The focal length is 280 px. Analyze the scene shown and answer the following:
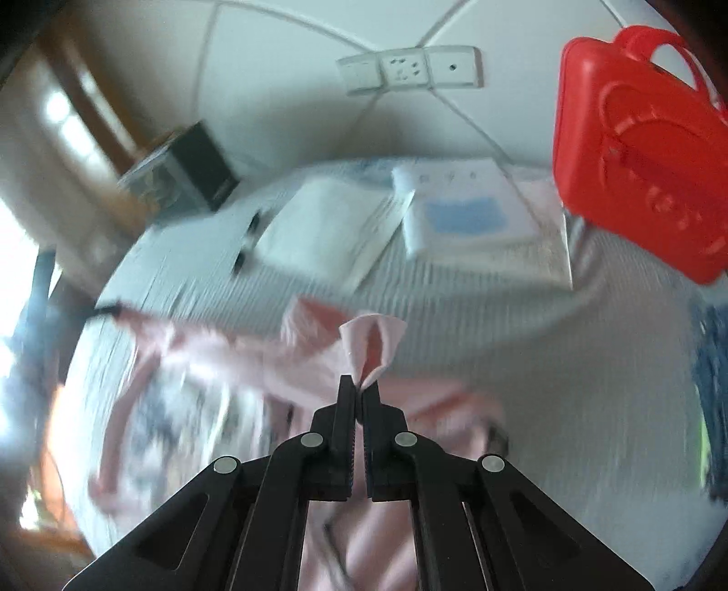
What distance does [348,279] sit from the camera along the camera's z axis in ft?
0.95

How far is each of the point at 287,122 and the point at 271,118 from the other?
0.139 ft

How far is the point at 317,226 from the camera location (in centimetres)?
33.8

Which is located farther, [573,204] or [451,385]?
[573,204]

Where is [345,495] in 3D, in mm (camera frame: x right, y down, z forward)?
(-4, 51, 65)

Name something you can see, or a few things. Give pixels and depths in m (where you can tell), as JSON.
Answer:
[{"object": "pink shirt", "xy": [373, 341]}, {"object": "red plastic case", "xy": [637, 141]}, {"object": "booklet", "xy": [464, 214], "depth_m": 0.296}]

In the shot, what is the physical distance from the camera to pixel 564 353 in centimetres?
19.4

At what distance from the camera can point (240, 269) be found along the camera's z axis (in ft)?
1.15

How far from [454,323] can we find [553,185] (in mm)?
260

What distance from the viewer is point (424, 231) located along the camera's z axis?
29.4 cm

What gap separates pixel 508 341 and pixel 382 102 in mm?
489

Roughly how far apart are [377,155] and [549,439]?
1.940 feet

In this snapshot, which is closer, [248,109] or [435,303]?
[435,303]

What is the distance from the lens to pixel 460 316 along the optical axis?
23.8 centimetres

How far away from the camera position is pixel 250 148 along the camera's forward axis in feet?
1.99

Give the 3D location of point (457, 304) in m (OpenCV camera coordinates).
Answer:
(0.086, -0.005, 0.244)

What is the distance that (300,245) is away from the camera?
1.090 ft

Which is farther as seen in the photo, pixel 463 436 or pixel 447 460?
pixel 463 436
